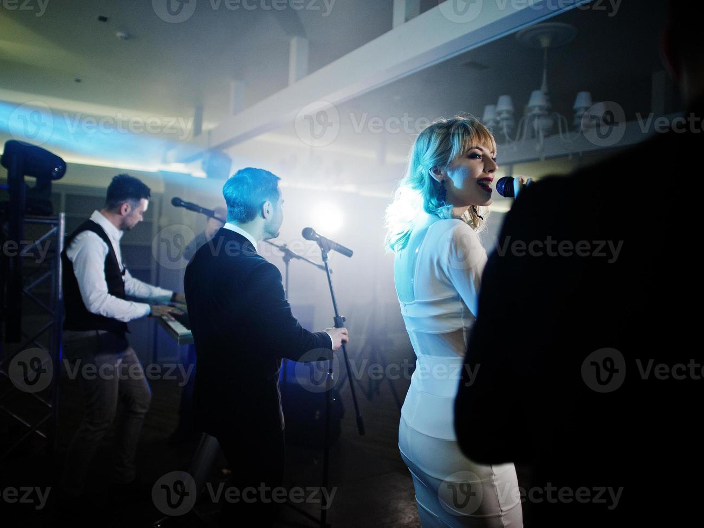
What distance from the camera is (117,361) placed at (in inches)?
111

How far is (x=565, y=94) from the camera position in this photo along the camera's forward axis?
17.0 feet

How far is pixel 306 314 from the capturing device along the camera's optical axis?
7.74 meters

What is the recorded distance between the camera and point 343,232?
8095 mm

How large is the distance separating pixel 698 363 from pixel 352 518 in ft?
9.00

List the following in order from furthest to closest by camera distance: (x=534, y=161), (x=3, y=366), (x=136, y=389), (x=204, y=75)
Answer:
(x=534, y=161) → (x=204, y=75) → (x=3, y=366) → (x=136, y=389)

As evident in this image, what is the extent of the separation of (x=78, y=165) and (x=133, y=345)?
2.77 m

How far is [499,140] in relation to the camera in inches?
235

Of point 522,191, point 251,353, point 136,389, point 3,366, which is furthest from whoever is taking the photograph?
point 3,366

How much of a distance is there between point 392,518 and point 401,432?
181 centimetres

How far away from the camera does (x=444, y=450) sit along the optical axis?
1.13 metres

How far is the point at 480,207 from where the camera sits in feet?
5.40

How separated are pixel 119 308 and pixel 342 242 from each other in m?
5.54

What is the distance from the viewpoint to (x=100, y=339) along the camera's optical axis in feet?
9.09

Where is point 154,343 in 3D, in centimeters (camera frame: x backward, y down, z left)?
(-673, 118, 295)

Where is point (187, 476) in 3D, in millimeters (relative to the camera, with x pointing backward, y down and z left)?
(-2581, 1214, 941)

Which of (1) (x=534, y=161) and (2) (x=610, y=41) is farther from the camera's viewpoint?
(1) (x=534, y=161)

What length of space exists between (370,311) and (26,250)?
154 inches

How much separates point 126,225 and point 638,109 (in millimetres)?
5893

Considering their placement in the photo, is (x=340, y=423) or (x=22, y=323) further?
(x=22, y=323)

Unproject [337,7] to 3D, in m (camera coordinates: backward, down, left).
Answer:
(-3.43, -1.96, 0.11)

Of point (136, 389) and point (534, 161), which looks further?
point (534, 161)

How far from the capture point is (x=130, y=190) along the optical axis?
3.03 m
